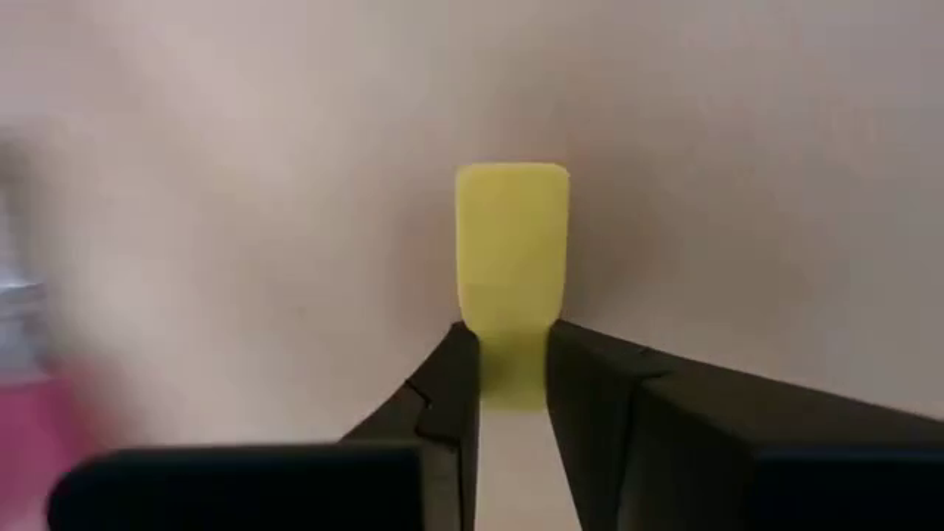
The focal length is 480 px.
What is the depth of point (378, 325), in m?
0.12
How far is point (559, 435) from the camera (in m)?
0.09
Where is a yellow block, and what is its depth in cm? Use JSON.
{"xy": [509, 193], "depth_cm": 8.8}
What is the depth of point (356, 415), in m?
0.12
